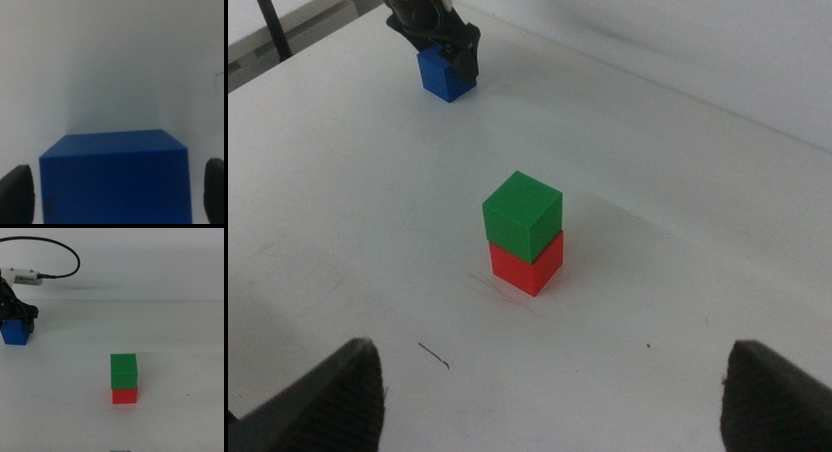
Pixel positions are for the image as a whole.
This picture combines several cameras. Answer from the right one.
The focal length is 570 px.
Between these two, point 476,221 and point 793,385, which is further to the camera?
point 476,221

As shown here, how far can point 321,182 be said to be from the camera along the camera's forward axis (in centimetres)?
64.5

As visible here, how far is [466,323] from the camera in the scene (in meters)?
0.526

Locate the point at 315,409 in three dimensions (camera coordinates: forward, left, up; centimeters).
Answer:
(8.6, 3.3, -2.8)

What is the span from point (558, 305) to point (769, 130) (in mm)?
372

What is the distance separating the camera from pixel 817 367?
499 mm

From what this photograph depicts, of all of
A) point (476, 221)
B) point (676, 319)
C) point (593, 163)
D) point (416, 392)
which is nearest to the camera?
point (416, 392)

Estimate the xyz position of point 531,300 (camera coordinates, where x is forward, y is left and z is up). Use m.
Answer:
(0.542, -0.001, -0.072)

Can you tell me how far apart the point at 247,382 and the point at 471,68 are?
1.468ft

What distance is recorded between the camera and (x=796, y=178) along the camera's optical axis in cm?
65.5

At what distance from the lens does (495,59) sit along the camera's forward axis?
0.809 meters

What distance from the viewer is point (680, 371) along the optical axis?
19.50 inches

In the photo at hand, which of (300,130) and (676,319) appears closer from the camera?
(676,319)

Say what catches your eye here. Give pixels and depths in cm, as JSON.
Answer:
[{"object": "green cube", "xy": [522, 215], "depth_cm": 47.3}, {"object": "red cube", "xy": [526, 266], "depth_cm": 51.2}]

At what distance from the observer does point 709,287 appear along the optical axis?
1.821 feet

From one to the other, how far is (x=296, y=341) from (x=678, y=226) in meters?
0.394

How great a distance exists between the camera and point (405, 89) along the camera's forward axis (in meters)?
0.763

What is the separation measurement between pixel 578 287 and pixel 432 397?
17.3cm
